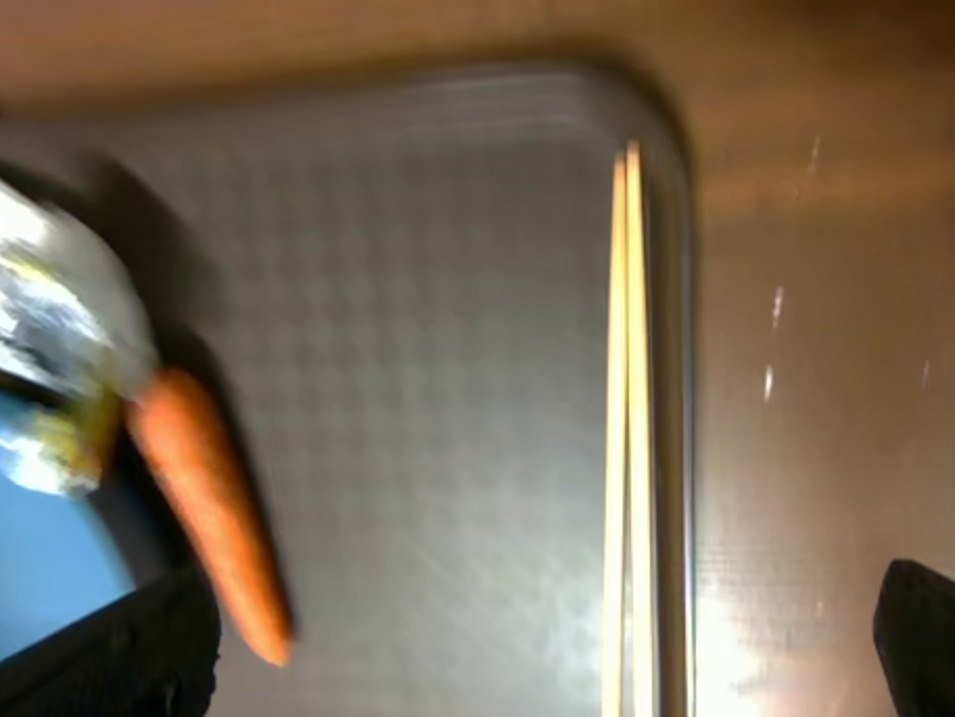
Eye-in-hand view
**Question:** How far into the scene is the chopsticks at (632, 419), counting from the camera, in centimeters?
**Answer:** 25.5 centimeters, roughly.

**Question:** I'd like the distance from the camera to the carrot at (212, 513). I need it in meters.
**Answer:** Close to 0.269 meters.

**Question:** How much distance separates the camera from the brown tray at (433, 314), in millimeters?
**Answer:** Close to 261 millimeters.

